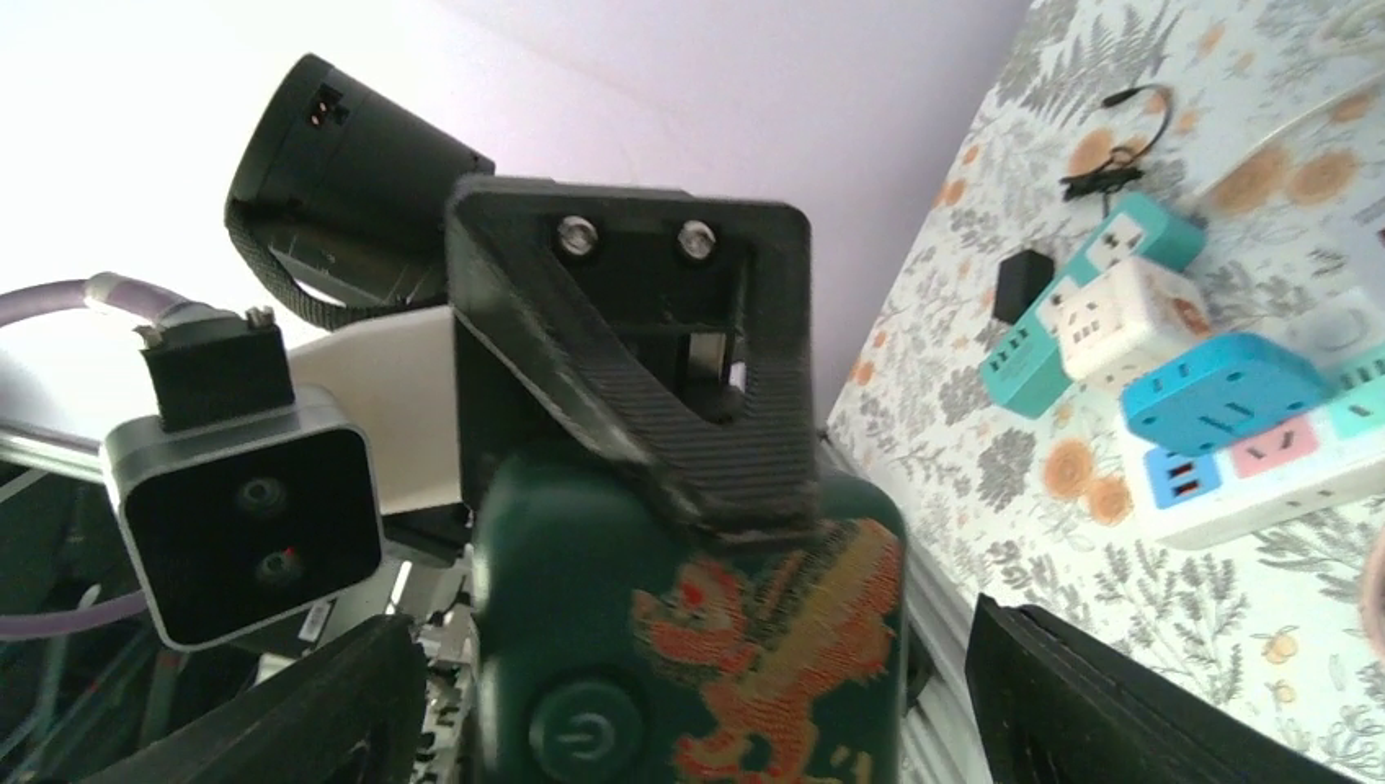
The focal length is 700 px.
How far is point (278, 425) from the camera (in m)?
0.132
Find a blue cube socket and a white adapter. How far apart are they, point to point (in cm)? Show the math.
Blue cube socket: pixel (1238, 384), depth: about 29.5 cm
White adapter: pixel (1132, 322), depth: about 37.4 cm
Difference in the image plane: about 3.5 cm
Depth difference = 37.4 - 29.5 = 7.9 cm
Total distance = sqrt(difference in the image plane^2 + depth difference^2) = sqrt(3.5^2 + 7.9^2) = 8.6 cm
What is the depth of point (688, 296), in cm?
12.8
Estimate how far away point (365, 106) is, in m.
0.187
